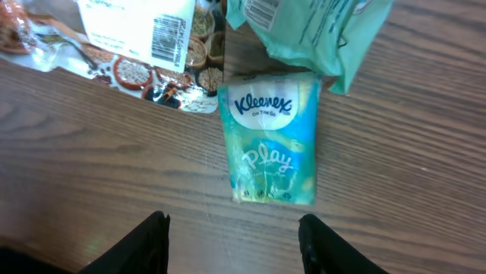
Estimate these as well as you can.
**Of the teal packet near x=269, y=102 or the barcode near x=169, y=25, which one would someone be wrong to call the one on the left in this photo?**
the teal packet

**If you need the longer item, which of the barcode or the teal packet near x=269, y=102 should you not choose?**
the barcode

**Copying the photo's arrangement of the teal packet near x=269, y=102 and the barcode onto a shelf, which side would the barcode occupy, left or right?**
left

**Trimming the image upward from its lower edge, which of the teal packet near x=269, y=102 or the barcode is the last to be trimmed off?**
the barcode

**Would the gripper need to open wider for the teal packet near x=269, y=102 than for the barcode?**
yes

